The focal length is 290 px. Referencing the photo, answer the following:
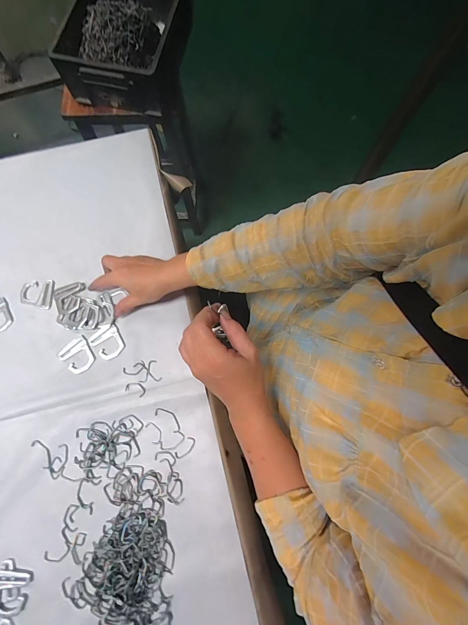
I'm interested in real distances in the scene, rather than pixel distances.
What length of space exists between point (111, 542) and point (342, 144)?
1993mm

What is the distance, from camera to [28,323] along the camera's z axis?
0.461 meters

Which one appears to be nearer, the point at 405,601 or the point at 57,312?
the point at 405,601

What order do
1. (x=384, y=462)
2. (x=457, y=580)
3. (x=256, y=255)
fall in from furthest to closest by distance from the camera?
1. (x=256, y=255)
2. (x=384, y=462)
3. (x=457, y=580)

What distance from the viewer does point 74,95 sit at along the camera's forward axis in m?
0.723

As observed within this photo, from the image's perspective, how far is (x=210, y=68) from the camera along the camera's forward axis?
1144mm

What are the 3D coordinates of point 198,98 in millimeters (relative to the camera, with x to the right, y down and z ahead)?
(-158, -957, 1286)

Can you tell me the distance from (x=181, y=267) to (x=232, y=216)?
3.687 ft

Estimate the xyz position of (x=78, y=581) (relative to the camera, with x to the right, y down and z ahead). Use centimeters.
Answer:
(-21.1, 36.4, 38.9)

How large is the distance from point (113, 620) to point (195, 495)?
0.176 metres

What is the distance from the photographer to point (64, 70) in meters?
0.658

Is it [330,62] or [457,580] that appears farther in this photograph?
[330,62]

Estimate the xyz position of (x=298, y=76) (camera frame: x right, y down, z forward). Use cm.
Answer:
(32.1, -117.8, 144.0)

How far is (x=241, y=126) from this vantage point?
152.1 cm

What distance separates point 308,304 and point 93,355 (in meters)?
0.357

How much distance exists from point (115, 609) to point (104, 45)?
3.405ft

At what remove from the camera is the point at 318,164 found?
1.812 metres

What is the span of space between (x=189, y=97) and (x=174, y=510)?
137.0cm

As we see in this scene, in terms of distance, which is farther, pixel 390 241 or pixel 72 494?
pixel 72 494

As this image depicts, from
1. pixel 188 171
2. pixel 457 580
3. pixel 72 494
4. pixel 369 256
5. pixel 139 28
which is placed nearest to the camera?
pixel 457 580

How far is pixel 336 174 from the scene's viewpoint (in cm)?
187.2

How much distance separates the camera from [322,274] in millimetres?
356

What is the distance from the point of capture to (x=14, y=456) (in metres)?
0.420
